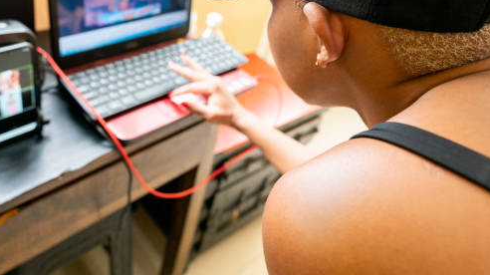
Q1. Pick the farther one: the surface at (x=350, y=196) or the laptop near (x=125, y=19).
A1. Ranking the surface at (x=350, y=196) and the laptop near (x=125, y=19) by depth, the farther comes out as the laptop near (x=125, y=19).

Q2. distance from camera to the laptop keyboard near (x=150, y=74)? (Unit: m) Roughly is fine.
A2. Looking through the camera, the laptop keyboard near (x=150, y=74) is about 0.96 metres away.

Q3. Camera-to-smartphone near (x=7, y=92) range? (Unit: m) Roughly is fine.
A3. The distance from the camera to the smartphone near (x=7, y=92) is 0.74 metres.

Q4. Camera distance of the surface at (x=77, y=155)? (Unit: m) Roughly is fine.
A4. In this image, the depth of the surface at (x=77, y=155) is roughly 0.77 metres.

